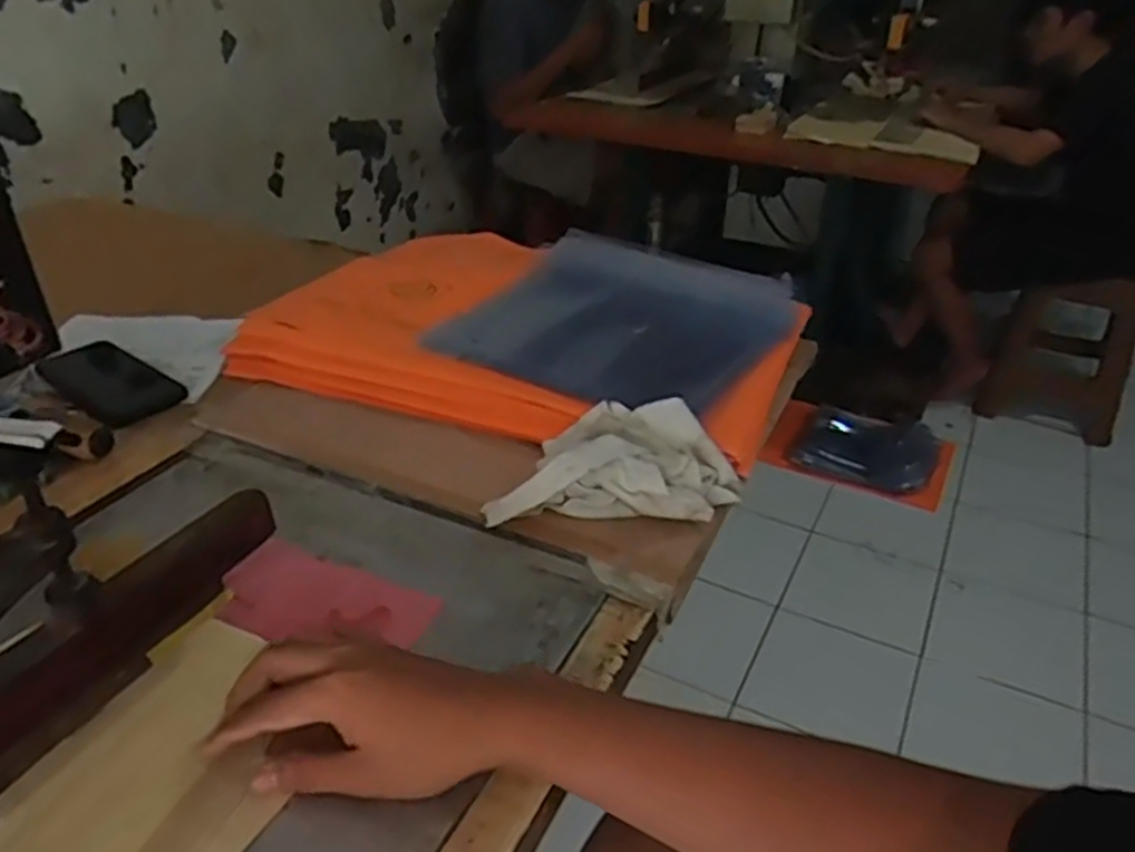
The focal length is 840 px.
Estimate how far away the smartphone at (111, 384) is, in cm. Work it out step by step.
Edges: (34, 367), (188, 394)
Actual size across the view: about 15.1 cm
Size in the image = sqrt((188 - 34)^2 + (394 - 367)^2) = 156 px
Distance from the camera = focal length * actual size / size in the image = 840 * 15.1 / 156 = 81.3 cm
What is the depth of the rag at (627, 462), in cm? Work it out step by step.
Edges: (482, 508), (739, 500)
Actual size across the view: about 20.6 cm
Size in the image = sqrt((739 - 482)^2 + (508 - 500)^2) = 257 px
Distance from the camera = focal length * actual size / size in the image = 840 * 20.6 / 257 = 67.3 cm
